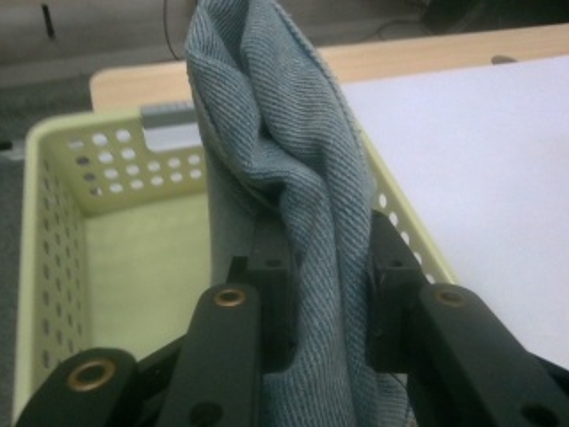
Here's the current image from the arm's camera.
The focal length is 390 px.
From point column 230, row 111 to the basket located at column 59, row 232 it is 18.9 centimetres.
The estimated distance from point column 175, row 210 to point column 0, row 360 is 78.7 centimetres.
When point column 486, row 205 and the basket located at column 59, row 232 are compared by camera distance, the farther is point column 486, row 205.
